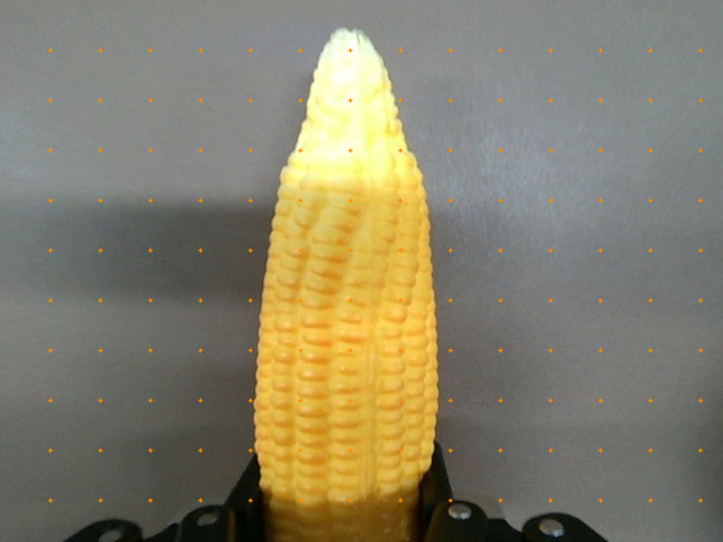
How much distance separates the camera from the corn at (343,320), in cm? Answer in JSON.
{"result_cm": 12.1}
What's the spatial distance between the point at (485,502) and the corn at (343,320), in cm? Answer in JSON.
{"result_cm": 9.2}
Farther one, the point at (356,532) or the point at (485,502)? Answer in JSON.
{"result": "point at (485,502)"}
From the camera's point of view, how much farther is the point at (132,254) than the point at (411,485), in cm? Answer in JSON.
{"result_cm": 3.0}
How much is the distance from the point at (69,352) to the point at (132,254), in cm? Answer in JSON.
{"result_cm": 3.8}
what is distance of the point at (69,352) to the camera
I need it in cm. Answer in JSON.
{"result_cm": 16.3}
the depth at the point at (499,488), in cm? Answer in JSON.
{"result_cm": 16.6}
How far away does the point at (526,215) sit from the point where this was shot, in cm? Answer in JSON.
{"result_cm": 15.5}
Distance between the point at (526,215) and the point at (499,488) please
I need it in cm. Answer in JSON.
{"result_cm": 8.9}
